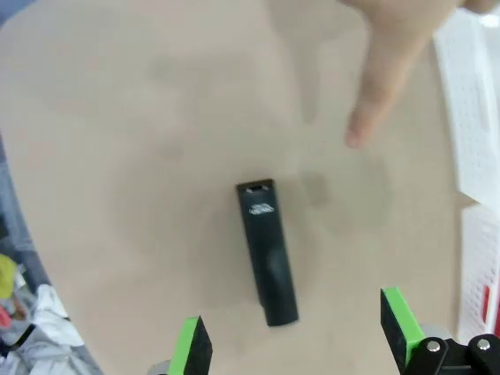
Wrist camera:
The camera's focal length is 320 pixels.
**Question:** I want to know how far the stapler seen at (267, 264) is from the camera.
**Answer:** 24.4 cm.

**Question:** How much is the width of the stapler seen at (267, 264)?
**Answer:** 2.9 cm.

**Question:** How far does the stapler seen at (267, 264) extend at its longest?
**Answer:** 11.9 cm.

